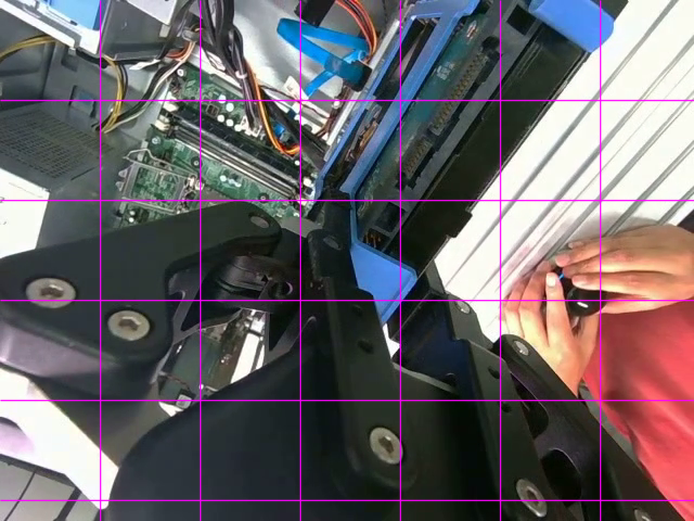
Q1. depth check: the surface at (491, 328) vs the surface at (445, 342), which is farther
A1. the surface at (491, 328)

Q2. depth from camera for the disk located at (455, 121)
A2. 0.115 metres

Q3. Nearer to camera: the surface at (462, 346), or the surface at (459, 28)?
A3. the surface at (462, 346)

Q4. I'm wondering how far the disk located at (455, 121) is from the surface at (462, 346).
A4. 0.059 metres

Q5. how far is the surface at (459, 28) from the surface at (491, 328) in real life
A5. 0.473 metres

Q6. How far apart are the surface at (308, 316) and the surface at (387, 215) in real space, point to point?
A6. 0.046 metres

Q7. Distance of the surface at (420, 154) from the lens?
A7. 0.123 metres

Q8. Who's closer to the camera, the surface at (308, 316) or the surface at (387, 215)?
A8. the surface at (308, 316)

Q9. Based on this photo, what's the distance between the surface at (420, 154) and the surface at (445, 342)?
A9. 0.053 metres

